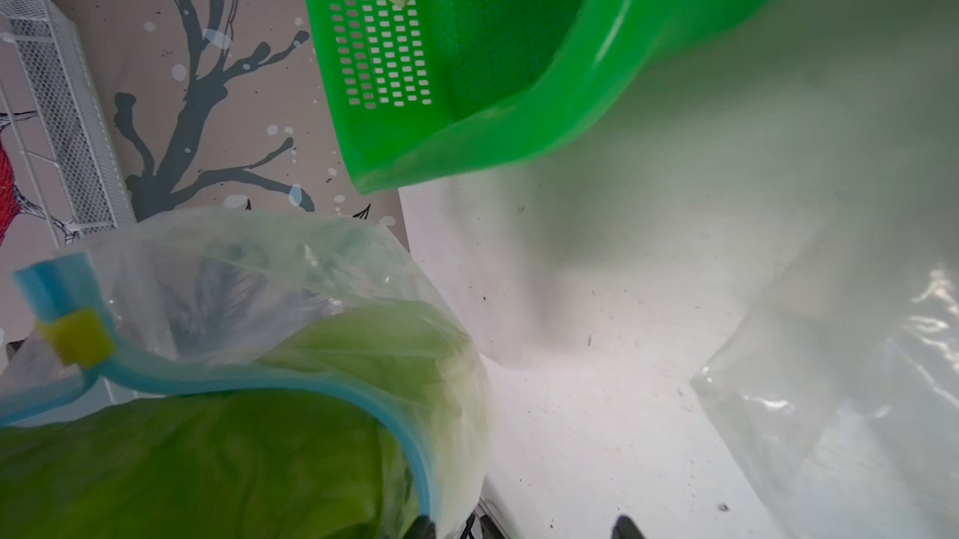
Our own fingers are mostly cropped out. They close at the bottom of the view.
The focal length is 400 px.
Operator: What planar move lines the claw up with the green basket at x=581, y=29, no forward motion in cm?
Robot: Right 1.1 centimetres and up 9.8 centimetres.
